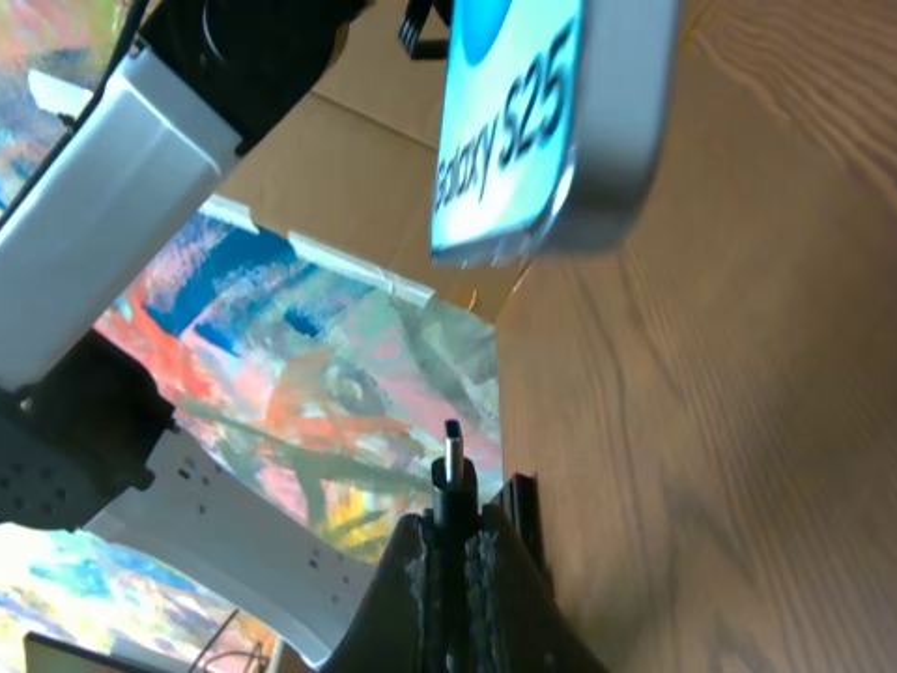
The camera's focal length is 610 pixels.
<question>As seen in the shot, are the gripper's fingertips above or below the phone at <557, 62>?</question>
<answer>Below.</answer>
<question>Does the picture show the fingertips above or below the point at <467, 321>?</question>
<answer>Below.</answer>
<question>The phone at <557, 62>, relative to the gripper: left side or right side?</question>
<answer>Right.</answer>
